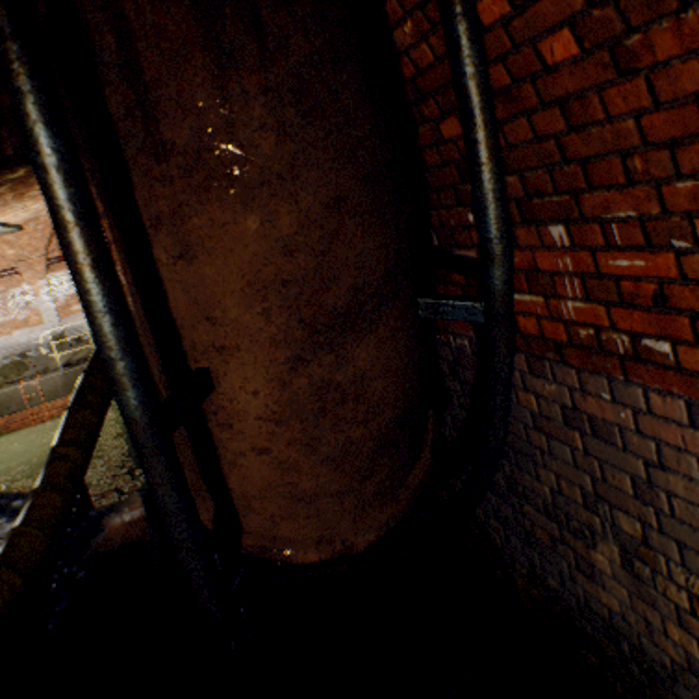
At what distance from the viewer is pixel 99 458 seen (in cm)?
1827

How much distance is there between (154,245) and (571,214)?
1270 millimetres

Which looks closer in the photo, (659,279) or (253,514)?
(659,279)

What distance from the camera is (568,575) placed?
2848mm

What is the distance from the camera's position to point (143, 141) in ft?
4.79

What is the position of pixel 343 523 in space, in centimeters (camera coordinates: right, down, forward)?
(-2, 62, 226)

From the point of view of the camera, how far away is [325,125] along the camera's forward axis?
149cm

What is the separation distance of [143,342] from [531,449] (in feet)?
5.74

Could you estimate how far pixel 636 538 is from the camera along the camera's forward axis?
2.25 meters

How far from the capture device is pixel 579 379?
2199mm

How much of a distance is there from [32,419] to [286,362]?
1825cm

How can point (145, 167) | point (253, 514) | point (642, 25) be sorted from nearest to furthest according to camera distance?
point (642, 25)
point (145, 167)
point (253, 514)

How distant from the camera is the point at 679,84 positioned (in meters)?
1.29

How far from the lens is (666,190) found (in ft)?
4.85

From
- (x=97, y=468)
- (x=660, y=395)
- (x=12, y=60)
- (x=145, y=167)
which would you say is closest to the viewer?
(x=12, y=60)

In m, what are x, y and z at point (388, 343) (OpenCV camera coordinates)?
(0.12, -0.03, 1.82)

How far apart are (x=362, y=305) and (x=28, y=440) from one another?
60.9 feet

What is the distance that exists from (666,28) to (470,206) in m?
1.16

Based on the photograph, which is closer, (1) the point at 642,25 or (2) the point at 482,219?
(1) the point at 642,25

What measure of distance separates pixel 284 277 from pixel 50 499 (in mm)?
5449

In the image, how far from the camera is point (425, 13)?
6.06 feet

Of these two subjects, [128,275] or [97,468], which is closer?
[128,275]

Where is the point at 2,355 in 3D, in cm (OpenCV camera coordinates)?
(-1099, 9, 1894)
